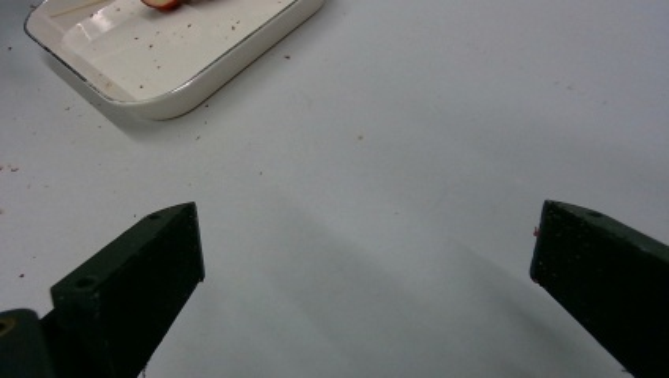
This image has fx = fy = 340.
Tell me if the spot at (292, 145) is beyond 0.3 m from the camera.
No

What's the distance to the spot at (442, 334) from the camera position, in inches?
Roughly 4.2 in

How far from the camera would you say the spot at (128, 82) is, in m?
Roughly 0.189 m

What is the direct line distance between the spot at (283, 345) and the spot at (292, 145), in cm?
Roughly 8.3 cm

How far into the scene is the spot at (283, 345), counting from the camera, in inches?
Roughly 4.4 in

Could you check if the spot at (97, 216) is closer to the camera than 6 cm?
No

